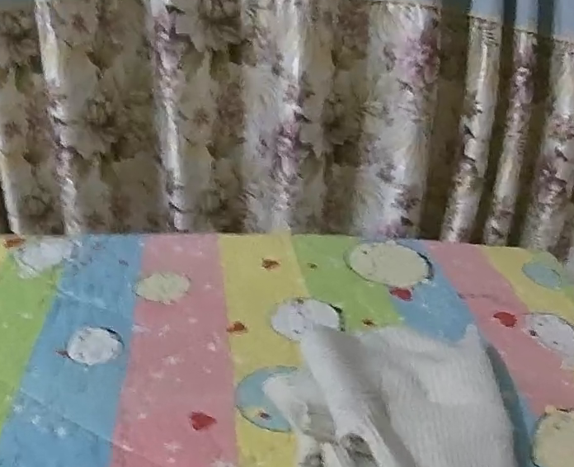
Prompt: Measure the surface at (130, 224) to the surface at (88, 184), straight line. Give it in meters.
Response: 0.160

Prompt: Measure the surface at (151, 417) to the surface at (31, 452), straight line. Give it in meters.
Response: 0.122

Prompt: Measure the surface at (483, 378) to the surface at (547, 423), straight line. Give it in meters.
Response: 0.151

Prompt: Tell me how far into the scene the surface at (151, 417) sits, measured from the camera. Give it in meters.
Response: 0.456

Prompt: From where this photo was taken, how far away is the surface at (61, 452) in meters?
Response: 0.398

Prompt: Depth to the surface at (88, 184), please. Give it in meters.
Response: 0.928

